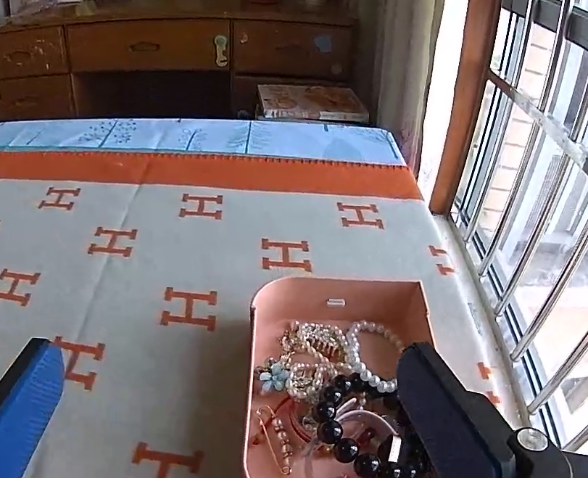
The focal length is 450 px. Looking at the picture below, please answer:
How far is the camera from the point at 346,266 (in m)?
0.430

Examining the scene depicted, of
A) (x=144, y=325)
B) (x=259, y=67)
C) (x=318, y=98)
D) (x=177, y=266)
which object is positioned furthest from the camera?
(x=259, y=67)

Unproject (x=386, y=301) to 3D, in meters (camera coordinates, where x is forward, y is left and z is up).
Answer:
(0.359, -0.076, -0.051)

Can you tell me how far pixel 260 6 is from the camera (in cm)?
118.6

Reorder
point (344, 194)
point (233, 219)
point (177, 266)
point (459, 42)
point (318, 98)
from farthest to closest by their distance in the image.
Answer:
point (318, 98) → point (459, 42) → point (344, 194) → point (233, 219) → point (177, 266)

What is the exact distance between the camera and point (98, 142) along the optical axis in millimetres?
584

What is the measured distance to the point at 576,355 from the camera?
603 millimetres

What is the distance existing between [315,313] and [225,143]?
0.329 meters

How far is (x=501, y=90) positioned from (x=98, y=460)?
95.5 cm

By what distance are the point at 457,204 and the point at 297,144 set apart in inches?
25.69

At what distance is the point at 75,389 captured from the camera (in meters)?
0.290

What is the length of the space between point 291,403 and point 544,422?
616 millimetres

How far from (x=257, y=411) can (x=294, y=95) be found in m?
0.876

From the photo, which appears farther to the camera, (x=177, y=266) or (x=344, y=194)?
(x=344, y=194)

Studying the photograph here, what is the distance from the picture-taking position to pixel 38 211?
0.447 meters

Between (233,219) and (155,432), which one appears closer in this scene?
(155,432)

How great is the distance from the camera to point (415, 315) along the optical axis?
13.56 inches

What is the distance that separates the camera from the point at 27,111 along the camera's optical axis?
1193 millimetres

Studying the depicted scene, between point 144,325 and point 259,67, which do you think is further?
point 259,67

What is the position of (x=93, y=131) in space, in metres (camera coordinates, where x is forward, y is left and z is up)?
(0.610, 0.299, 0.163)

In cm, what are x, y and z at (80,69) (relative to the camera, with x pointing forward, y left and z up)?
(113.9, 61.8, 50.3)

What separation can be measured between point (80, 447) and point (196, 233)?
247 mm

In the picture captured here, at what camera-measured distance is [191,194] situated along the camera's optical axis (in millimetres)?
500
